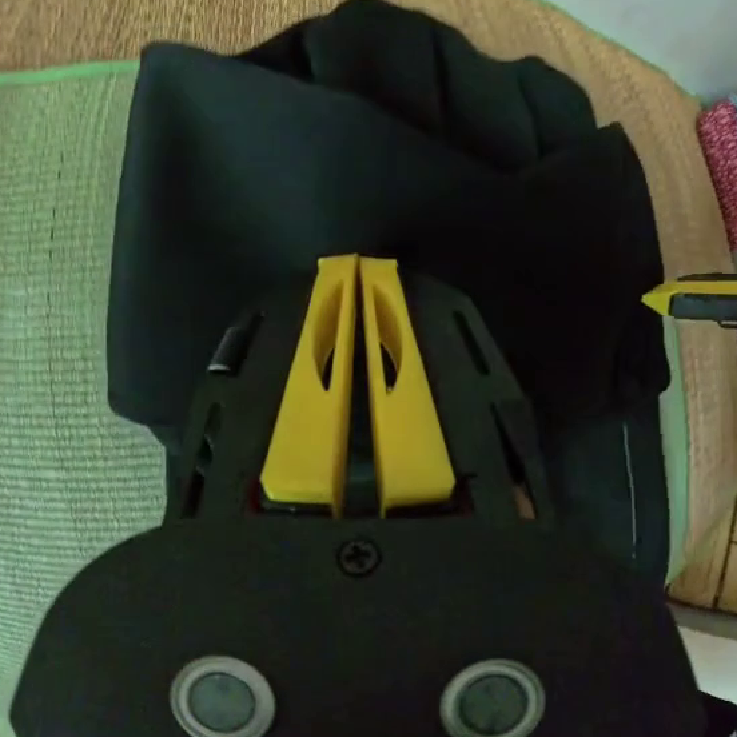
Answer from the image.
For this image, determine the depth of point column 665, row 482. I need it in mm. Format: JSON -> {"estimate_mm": 491}
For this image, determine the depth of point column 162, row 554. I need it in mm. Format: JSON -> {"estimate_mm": 54}
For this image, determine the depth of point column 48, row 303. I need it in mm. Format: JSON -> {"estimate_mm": 214}
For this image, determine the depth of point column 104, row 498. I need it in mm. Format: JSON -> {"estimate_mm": 239}
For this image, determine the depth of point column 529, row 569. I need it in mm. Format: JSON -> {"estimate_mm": 54}
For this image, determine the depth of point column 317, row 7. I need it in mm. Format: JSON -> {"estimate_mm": 276}
